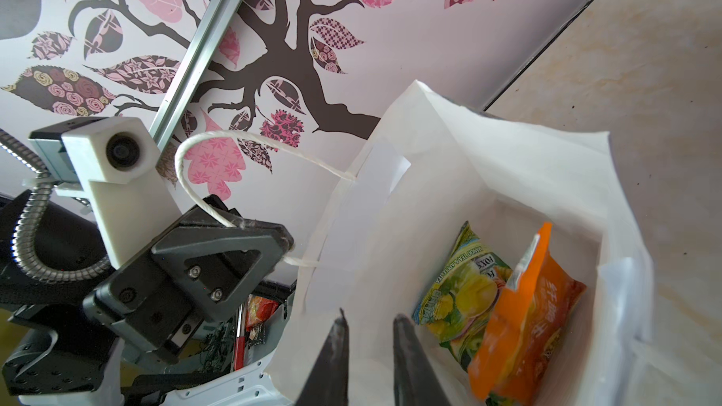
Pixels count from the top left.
Query: Test item: indicate whether the orange packet seen at <542, 293> is located left or right of the gripper.
1) left
2) right
Result: 2
Query: Forward gap along the gripper's pointing direction between gripper tips and the orange packet seen at <542, 293>?
1) 1 inch
2) 7 inches
3) 3 inches
4) 2 inches
Result: 3
